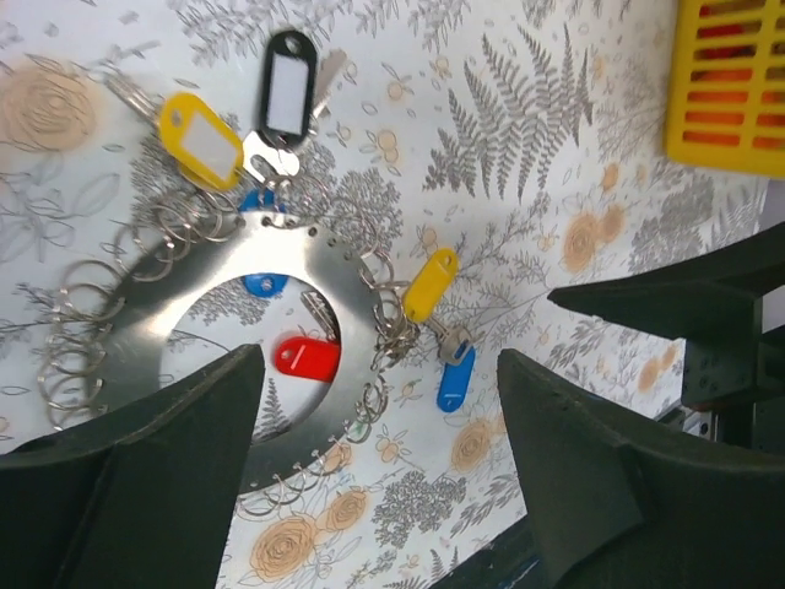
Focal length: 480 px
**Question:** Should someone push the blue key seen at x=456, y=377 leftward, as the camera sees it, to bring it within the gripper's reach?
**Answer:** yes

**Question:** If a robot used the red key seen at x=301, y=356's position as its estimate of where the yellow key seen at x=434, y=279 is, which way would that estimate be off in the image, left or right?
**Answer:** left

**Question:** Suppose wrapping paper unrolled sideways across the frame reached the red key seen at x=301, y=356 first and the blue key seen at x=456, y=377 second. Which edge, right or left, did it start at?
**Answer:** left

